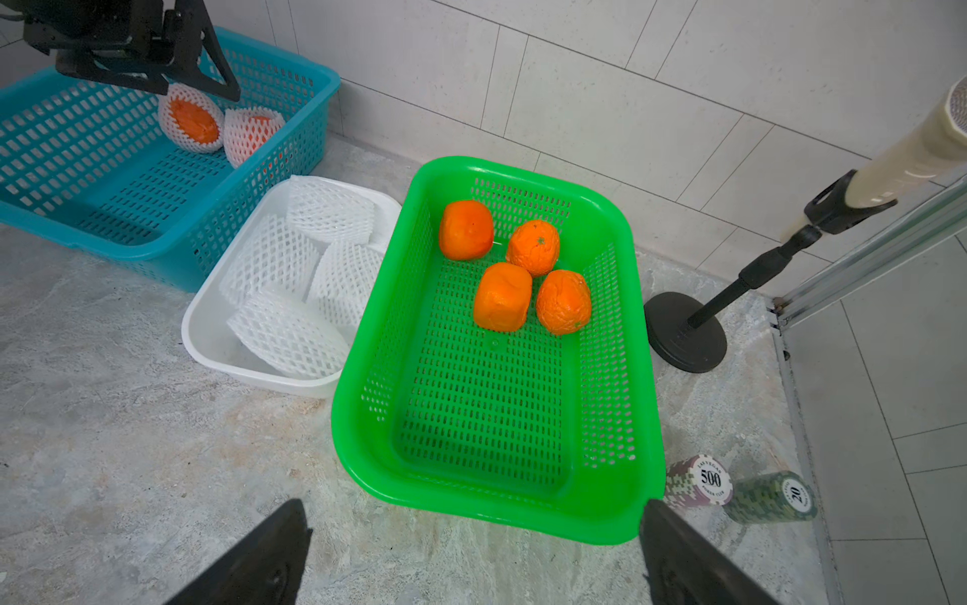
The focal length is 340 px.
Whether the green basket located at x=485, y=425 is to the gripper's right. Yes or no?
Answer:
Yes.
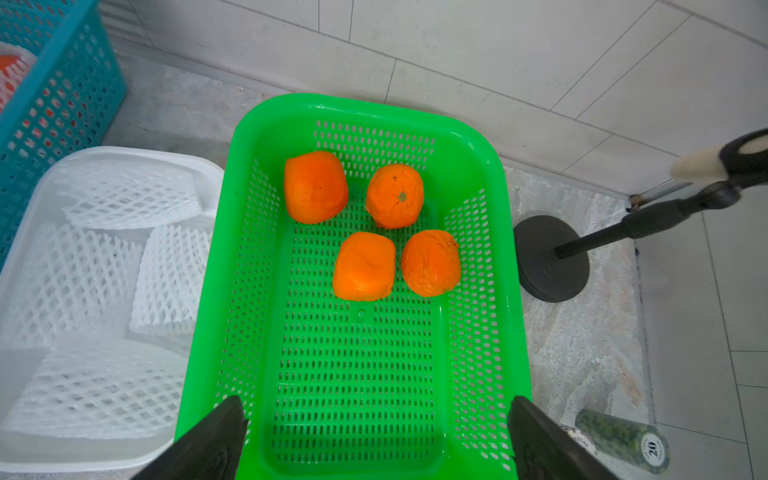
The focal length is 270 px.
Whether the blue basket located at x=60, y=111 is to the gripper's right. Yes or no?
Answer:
No.
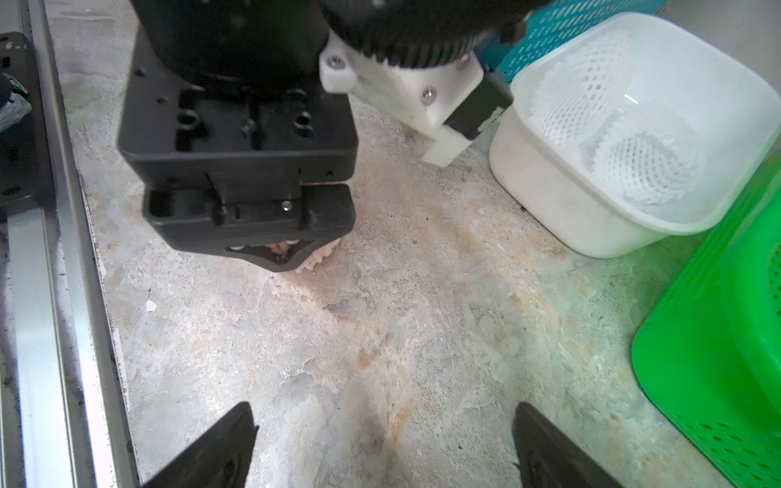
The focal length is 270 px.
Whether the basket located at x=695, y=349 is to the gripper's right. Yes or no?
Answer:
Yes.
